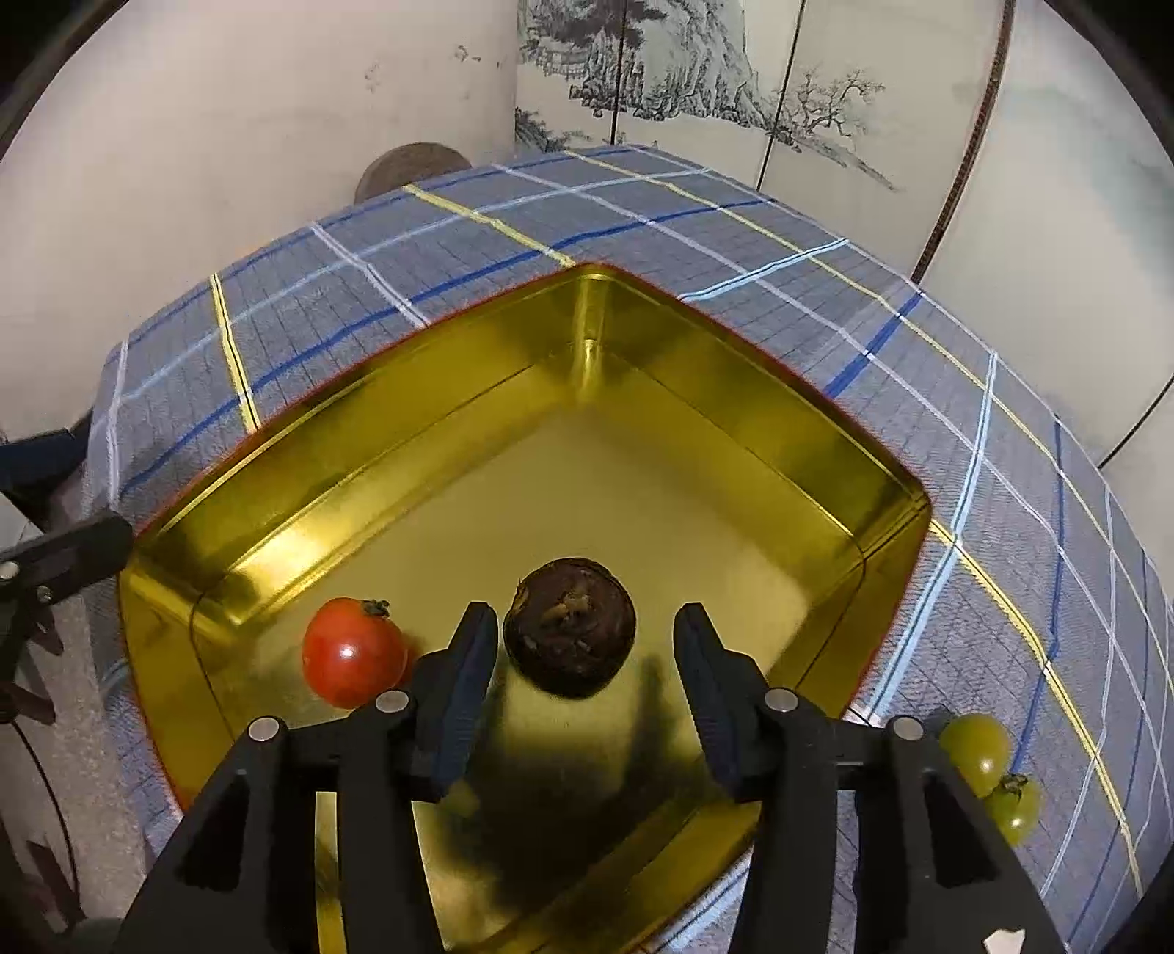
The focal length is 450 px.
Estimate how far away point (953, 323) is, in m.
0.315
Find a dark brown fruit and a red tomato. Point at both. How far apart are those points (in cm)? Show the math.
Dark brown fruit: at (569, 624), depth ≈ 11.9 cm
Red tomato: at (354, 650), depth ≈ 10.8 cm
Difference in the image plane ≈ 6.0 cm
Depth difference = 11.9 − 10.8 = 1.1 cm
Straight-line distance = √(difference in the image plane² + depth difference²) = √(6.0² + 1.1²) = 6.1 cm
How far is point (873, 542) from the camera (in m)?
0.154
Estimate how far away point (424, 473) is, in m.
0.173
